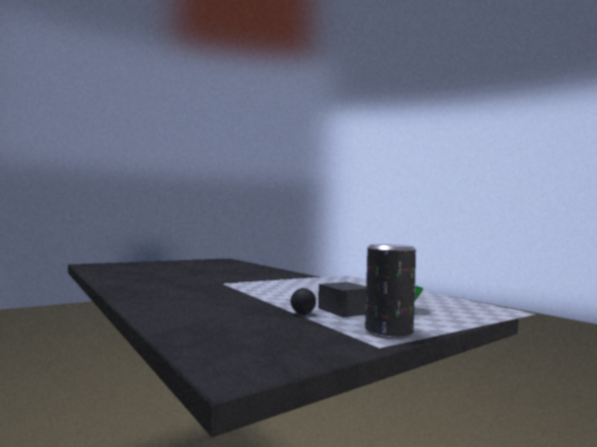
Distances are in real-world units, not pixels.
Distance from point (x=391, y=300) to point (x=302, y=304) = 16 cm
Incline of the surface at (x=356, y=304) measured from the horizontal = 90 deg
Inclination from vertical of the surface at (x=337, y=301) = 0 deg
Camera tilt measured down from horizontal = 0 deg
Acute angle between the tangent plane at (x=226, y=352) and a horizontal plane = 0 deg
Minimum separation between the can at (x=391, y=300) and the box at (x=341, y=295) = 6 cm
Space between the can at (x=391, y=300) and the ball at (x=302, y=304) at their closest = 10 cm
